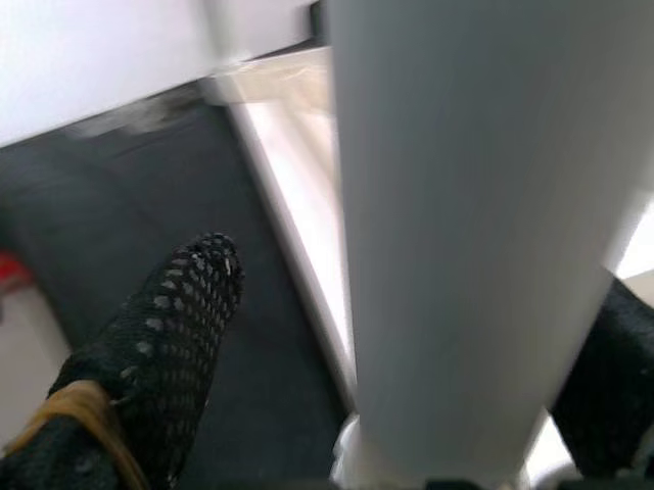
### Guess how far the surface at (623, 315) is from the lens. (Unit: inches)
About 2.4 inches.

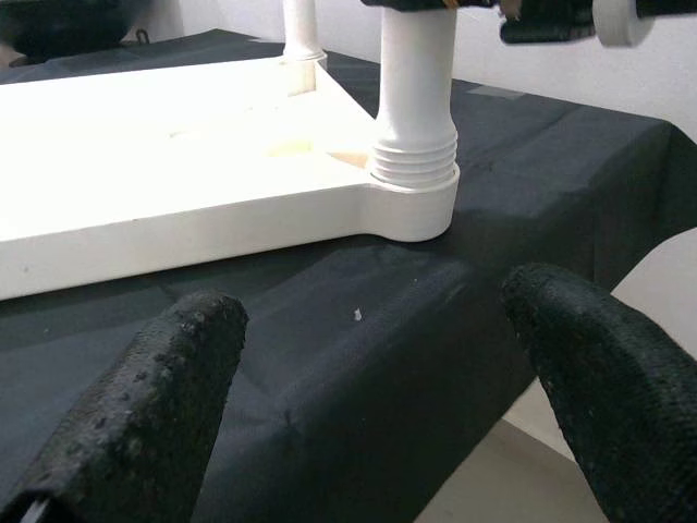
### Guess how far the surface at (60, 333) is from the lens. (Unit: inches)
About 8.9 inches.

